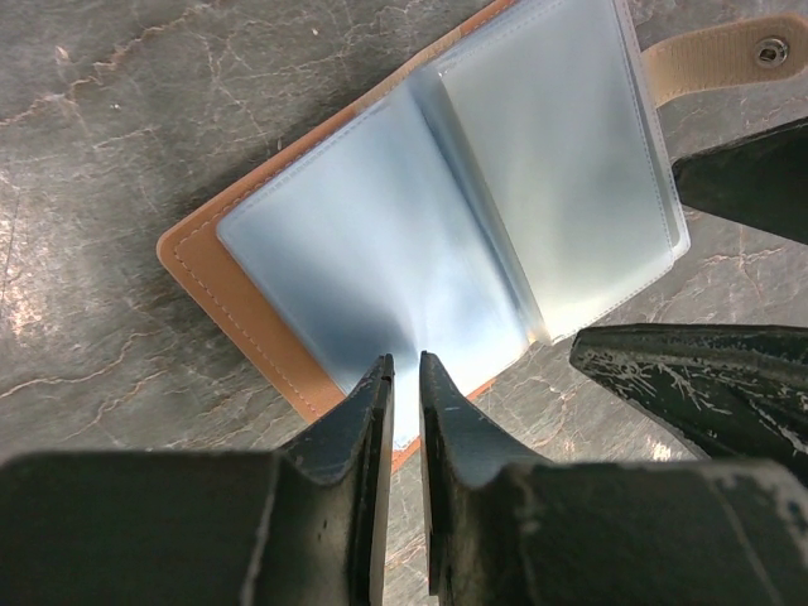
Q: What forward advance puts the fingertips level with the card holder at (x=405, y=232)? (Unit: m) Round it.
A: 0.02 meters.
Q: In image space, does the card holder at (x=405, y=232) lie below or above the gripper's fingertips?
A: Above.
